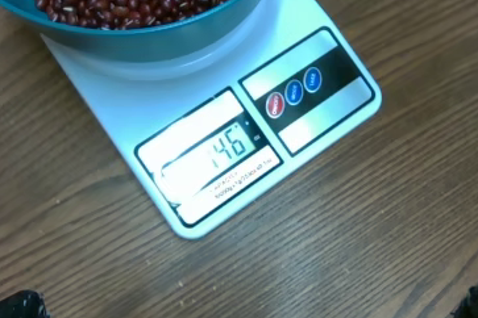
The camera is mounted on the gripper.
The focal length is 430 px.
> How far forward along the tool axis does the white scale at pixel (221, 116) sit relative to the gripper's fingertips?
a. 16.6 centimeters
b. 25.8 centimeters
a. 16.6 centimeters
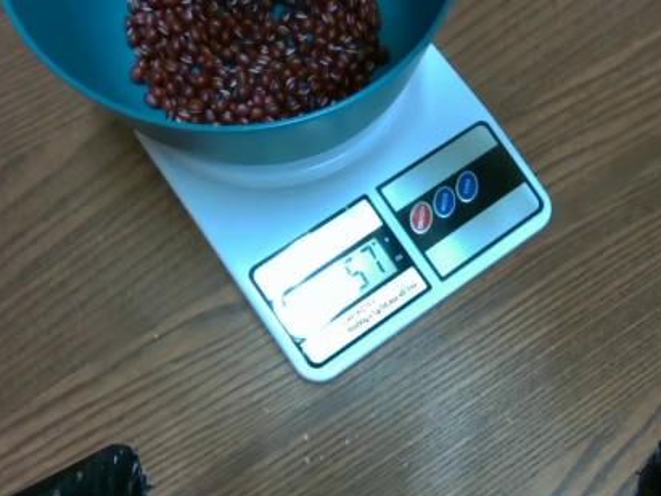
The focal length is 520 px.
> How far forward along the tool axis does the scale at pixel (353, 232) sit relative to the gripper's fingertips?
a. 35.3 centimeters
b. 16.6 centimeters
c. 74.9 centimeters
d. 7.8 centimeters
b. 16.6 centimeters
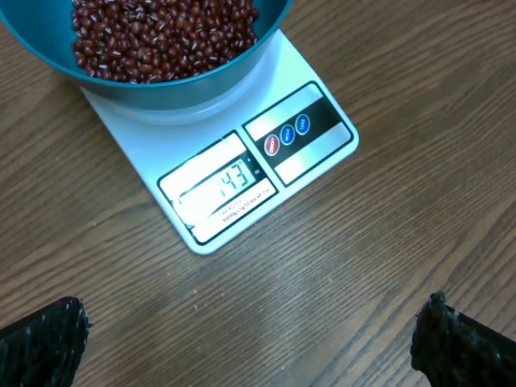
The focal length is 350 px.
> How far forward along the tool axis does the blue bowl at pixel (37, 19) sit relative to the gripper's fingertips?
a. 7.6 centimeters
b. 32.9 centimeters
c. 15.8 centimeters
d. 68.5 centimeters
c. 15.8 centimeters
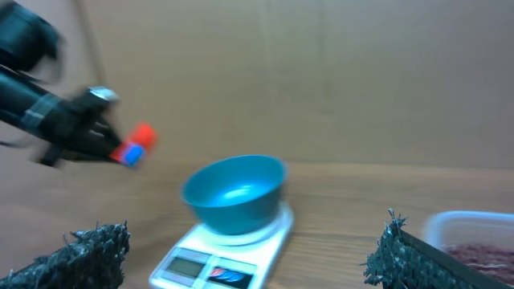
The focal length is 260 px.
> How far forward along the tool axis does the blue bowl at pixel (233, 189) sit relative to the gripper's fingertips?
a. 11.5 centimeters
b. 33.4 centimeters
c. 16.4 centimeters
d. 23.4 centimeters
b. 33.4 centimeters
